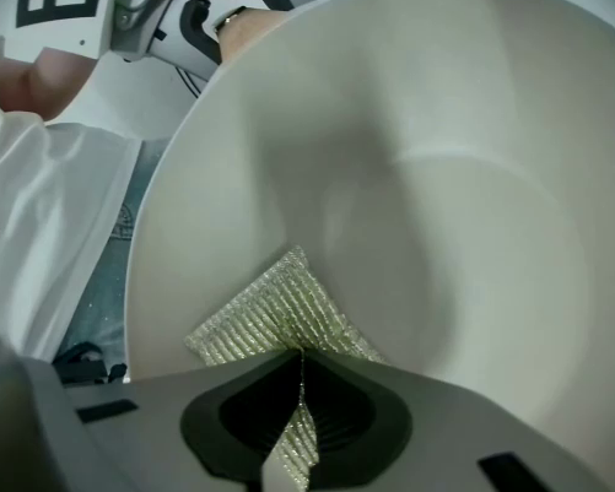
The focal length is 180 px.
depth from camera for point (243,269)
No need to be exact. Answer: 13 cm
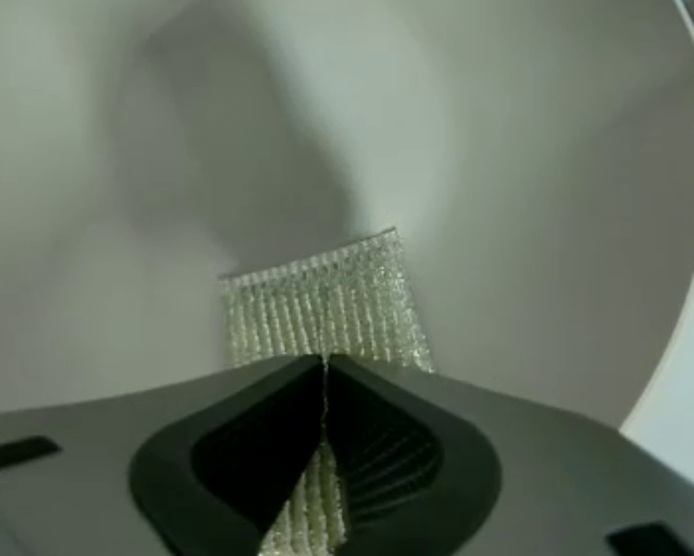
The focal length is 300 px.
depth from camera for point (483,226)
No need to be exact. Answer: 15 cm
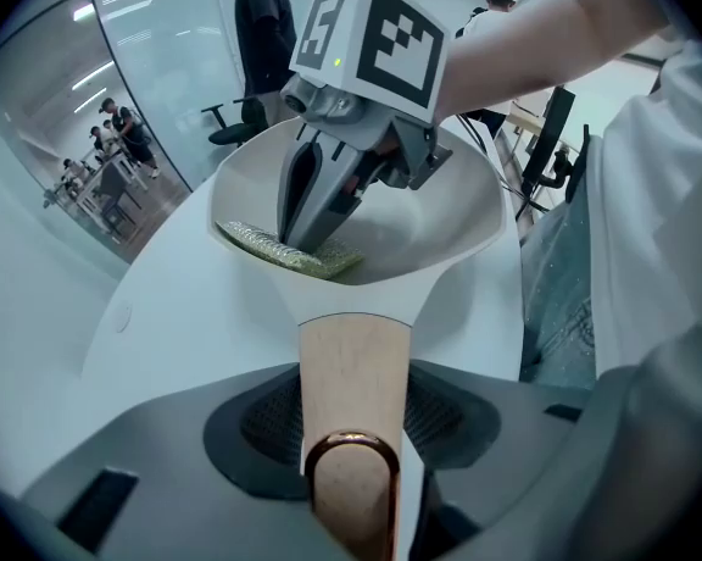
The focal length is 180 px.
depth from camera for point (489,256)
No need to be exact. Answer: 21 cm
